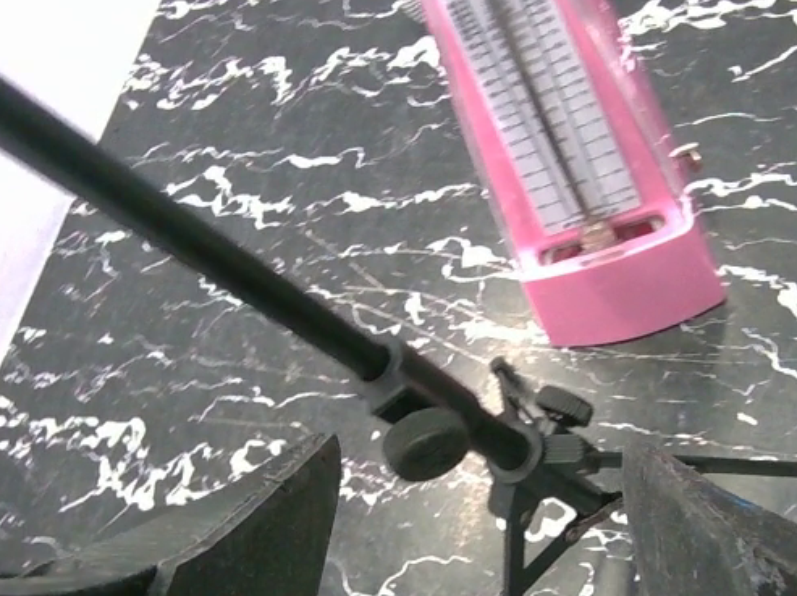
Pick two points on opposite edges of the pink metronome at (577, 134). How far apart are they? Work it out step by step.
Real size ≈ 7.1 cm
Edges: (481, 177), (656, 101)
Size in the image = √((656 - 481)² + (177 - 101)²) = 191 px
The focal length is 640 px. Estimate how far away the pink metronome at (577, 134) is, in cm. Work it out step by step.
Distance from the camera = focal length · real size / size in the image = 640 · 7.1 / 191 = 23.8 cm
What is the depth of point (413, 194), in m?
0.42
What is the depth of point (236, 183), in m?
0.50
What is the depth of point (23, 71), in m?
0.56
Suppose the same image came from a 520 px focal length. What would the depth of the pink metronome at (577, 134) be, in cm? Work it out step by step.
Distance from the camera = focal length · real size / size in the image = 520 · 7.1 / 191 = 19.3 cm
